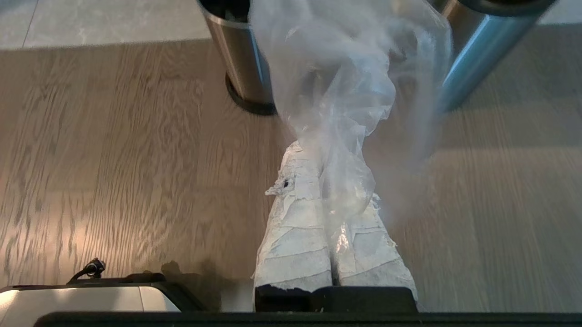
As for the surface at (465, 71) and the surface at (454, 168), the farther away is the surface at (454, 168).
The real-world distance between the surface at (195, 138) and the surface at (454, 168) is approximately 0.653 metres.
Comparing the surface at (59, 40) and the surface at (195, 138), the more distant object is the surface at (59, 40).
